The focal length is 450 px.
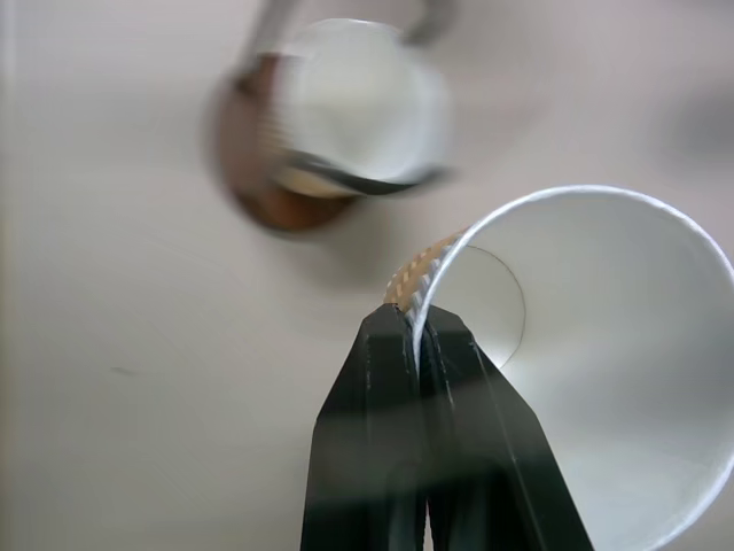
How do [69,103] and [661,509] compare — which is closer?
[661,509]

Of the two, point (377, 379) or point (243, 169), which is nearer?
point (377, 379)

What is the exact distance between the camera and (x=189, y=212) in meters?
0.26

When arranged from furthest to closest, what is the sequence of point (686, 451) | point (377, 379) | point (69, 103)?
point (69, 103)
point (686, 451)
point (377, 379)

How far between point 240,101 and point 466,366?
0.24 meters

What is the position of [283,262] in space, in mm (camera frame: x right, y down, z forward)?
(-47, -8, 279)

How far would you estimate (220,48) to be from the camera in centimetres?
25.3

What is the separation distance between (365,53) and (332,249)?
0.13 m

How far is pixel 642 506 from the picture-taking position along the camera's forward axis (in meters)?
0.09

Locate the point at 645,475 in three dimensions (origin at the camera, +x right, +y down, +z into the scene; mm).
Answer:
(58, 41, 91)

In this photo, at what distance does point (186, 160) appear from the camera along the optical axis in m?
0.25

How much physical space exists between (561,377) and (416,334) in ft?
0.25

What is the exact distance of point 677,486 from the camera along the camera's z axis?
0.09 metres

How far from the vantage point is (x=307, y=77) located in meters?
0.18

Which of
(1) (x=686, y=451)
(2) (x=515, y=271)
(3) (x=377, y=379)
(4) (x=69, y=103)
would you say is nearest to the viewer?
(3) (x=377, y=379)

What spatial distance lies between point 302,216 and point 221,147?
0.200 feet

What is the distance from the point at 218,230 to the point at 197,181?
0.096 feet

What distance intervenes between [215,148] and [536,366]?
206 mm

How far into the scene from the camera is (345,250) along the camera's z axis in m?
0.29

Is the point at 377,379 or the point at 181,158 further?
the point at 181,158

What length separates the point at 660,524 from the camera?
0.268ft

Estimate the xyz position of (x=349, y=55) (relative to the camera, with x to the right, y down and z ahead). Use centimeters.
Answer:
(-0.5, -9.4, 19.3)

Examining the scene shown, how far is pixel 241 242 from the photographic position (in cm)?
26.8
